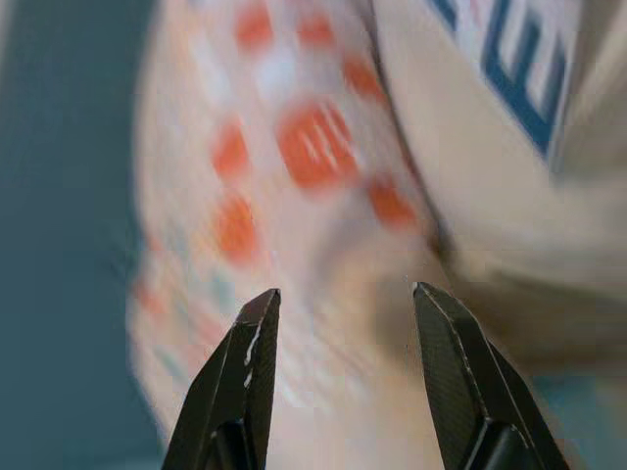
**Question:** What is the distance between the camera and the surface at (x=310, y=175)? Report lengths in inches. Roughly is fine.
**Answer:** 7

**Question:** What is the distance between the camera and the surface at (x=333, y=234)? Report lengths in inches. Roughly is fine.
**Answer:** 6

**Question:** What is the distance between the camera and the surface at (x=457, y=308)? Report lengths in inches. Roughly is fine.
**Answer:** 4

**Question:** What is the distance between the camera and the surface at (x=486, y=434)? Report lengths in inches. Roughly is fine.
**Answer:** 3

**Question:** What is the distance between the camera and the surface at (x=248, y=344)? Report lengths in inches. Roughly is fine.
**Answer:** 3

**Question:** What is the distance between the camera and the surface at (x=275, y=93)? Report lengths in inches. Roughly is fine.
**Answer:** 8

